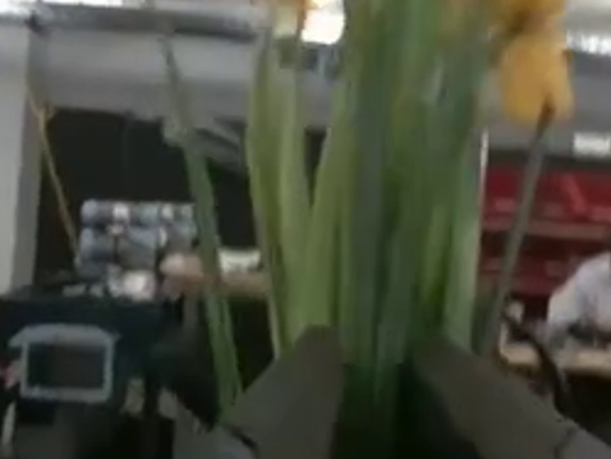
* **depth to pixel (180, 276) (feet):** 9.4
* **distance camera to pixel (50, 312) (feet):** 8.8
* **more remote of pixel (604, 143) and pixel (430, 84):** pixel (604, 143)
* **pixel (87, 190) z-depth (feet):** 15.0
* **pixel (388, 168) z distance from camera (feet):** 0.3
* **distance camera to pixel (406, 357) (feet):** 0.3
